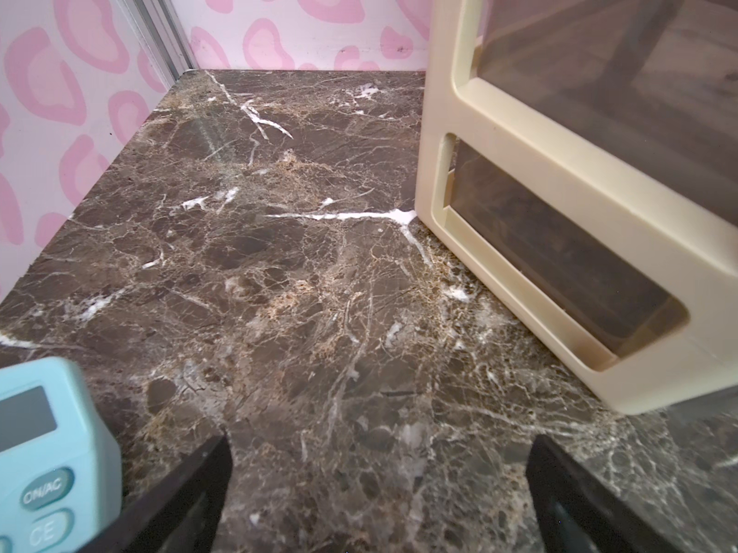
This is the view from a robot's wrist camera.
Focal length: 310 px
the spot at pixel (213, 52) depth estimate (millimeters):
375
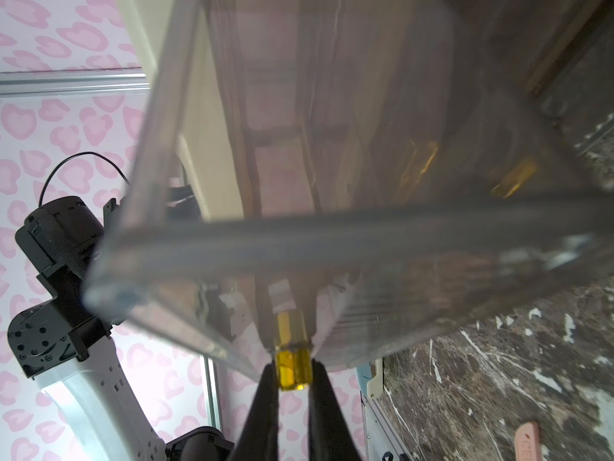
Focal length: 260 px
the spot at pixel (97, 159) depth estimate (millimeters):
568
